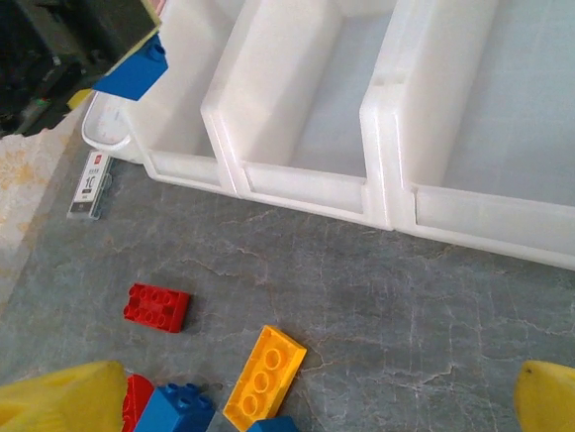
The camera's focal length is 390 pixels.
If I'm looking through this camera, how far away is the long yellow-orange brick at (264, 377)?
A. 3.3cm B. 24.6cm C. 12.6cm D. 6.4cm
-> B
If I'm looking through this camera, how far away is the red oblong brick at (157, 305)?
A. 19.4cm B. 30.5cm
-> B
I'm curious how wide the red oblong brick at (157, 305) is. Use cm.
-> 3.2cm
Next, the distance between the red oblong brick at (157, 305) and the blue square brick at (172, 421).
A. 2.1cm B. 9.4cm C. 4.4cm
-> B
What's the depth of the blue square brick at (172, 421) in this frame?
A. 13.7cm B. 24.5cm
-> B
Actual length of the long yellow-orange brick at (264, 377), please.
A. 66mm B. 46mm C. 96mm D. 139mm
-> A
